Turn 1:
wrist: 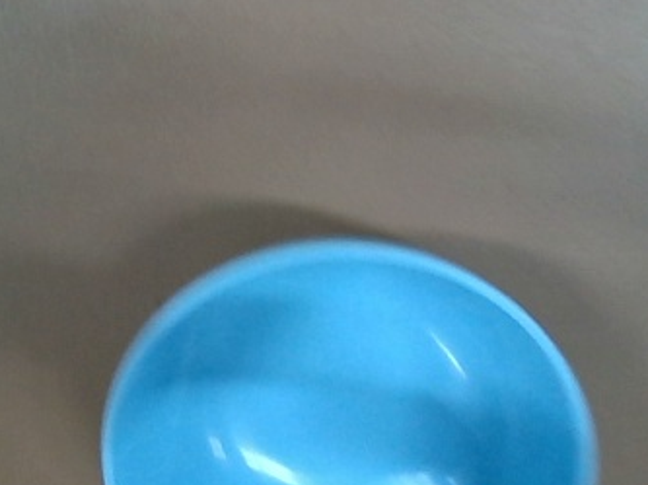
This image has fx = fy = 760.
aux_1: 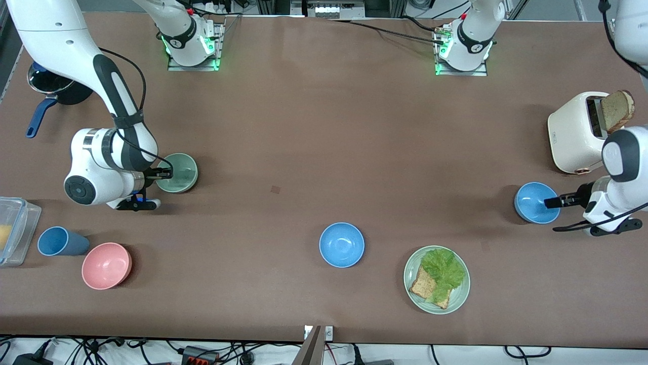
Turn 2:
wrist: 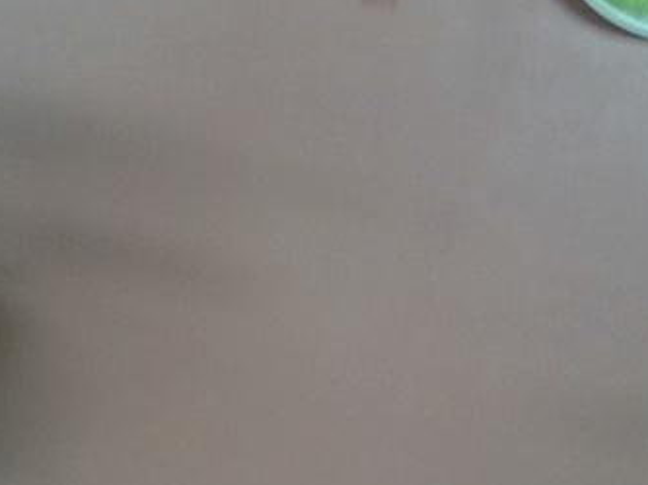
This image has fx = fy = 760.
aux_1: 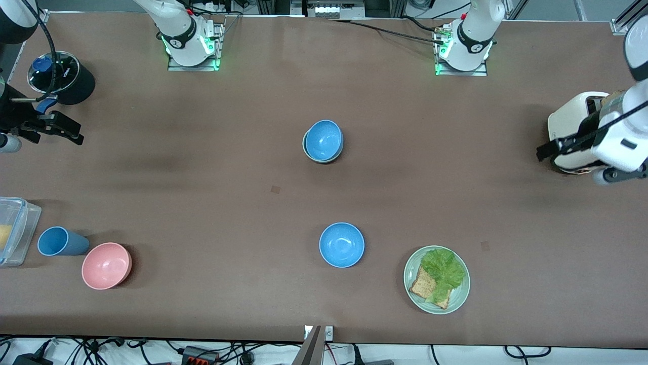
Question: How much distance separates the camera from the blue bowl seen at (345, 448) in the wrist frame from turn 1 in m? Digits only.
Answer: 0.262

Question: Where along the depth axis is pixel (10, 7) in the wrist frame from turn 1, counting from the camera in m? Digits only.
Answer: 0.227

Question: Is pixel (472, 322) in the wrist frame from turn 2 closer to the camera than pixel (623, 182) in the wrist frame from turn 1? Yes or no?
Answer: No

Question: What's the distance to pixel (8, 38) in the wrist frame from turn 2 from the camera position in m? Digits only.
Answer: 0.506

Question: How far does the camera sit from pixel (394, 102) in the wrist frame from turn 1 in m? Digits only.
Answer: 0.234

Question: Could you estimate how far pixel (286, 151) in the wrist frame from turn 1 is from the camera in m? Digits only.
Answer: 0.238

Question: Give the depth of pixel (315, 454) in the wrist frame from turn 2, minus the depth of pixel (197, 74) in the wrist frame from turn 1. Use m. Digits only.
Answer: 0.337

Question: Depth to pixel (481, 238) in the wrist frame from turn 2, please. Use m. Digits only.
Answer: 0.529

